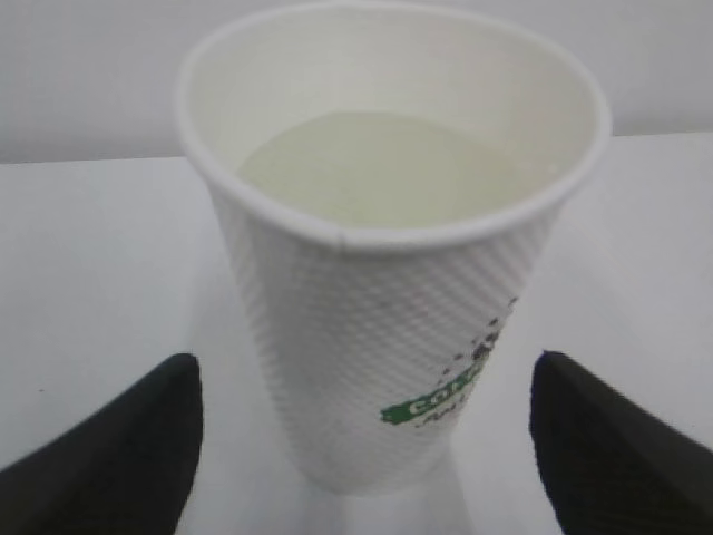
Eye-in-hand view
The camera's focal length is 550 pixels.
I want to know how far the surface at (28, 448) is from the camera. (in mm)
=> 169
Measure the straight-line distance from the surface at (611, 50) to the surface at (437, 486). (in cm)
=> 25.6
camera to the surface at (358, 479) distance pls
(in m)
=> 0.155
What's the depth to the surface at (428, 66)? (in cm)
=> 13.9
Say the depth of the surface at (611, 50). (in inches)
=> 12.0
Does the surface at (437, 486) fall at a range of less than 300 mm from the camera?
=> Yep
